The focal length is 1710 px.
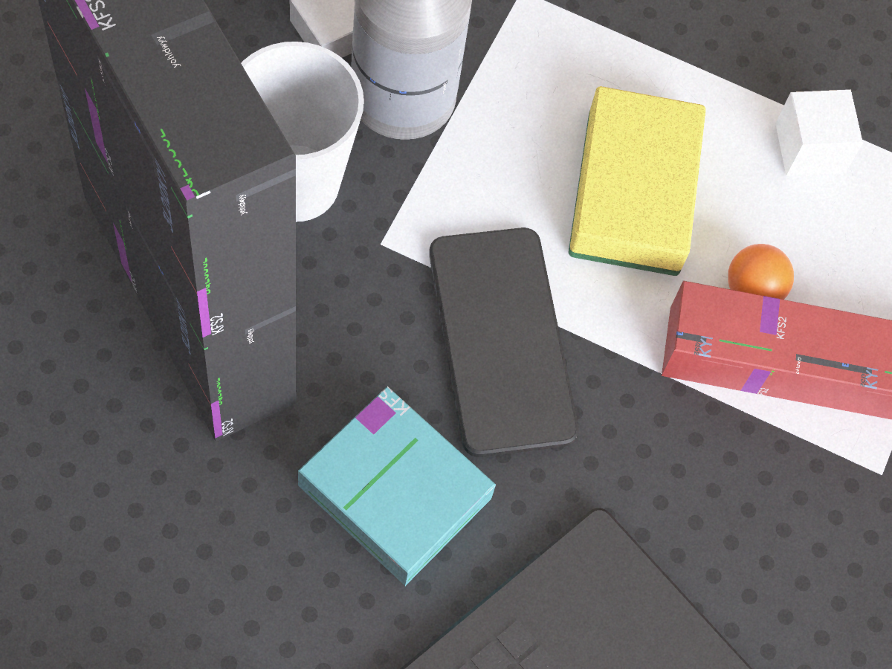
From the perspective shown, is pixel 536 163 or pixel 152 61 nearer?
pixel 152 61

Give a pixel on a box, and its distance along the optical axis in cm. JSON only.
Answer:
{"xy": [186, 192], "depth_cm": 72.7}

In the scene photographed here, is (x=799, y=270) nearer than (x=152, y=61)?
No

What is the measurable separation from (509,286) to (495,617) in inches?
8.13

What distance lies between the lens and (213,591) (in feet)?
3.130

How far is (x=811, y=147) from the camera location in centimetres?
106.1

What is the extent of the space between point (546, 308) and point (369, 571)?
0.638ft

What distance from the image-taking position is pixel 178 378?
1.004m

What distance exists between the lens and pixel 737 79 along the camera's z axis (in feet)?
3.679

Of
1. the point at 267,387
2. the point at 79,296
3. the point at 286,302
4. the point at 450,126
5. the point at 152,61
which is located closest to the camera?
the point at 152,61

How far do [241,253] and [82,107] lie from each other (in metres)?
0.152

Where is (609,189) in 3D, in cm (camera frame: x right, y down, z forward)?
(10.0, -8.8, 104.3)

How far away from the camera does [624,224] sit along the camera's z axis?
103.4 cm

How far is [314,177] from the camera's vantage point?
989 mm

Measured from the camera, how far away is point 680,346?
0.995 metres

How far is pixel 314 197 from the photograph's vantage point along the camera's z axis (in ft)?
3.349

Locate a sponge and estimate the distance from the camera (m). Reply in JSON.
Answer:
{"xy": [638, 181], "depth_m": 1.047}

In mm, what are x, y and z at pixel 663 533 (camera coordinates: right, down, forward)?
(126, 115, 989)

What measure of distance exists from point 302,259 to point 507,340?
0.135 metres
